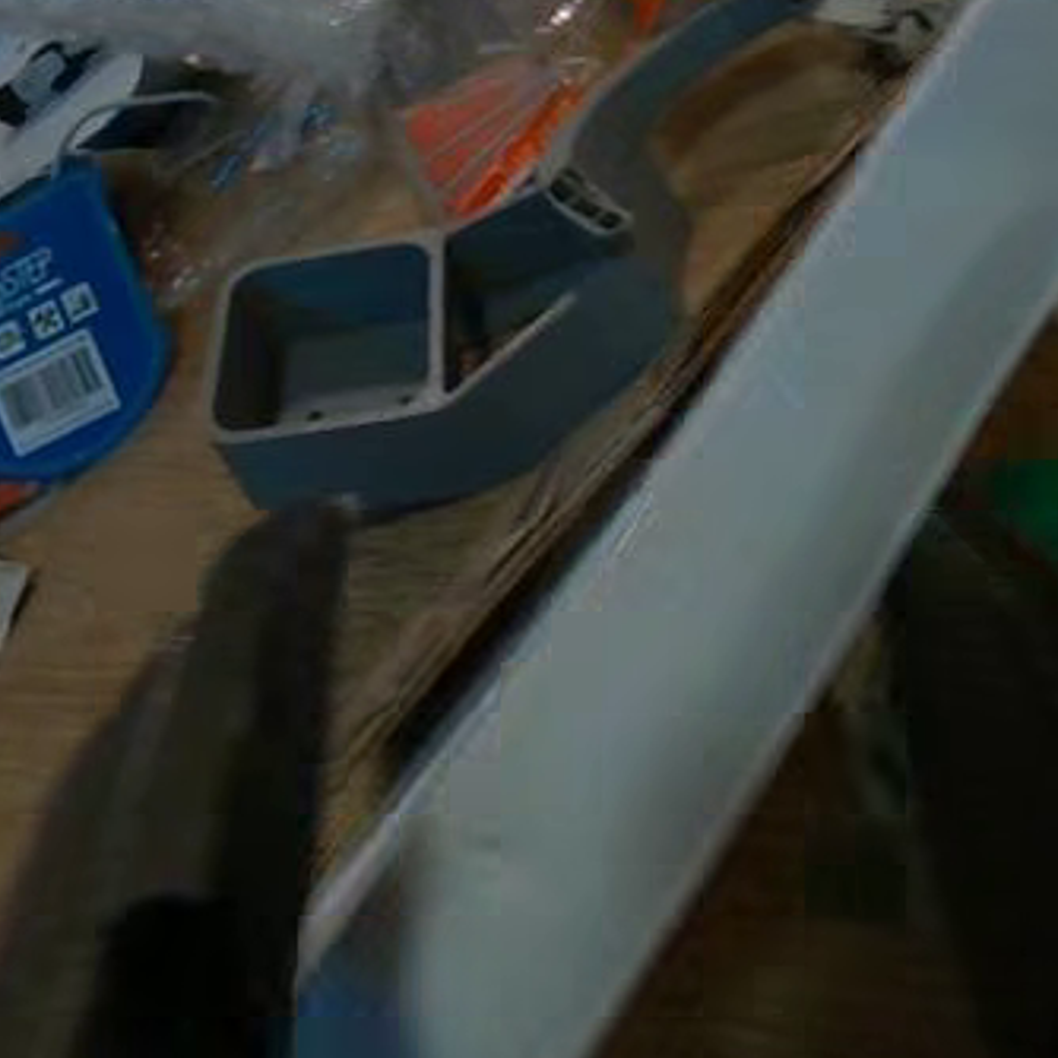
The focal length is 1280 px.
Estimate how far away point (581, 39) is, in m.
0.302
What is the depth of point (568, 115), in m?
0.272
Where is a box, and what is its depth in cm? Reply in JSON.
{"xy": [818, 422], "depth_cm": 9.6}
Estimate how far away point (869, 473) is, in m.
0.093
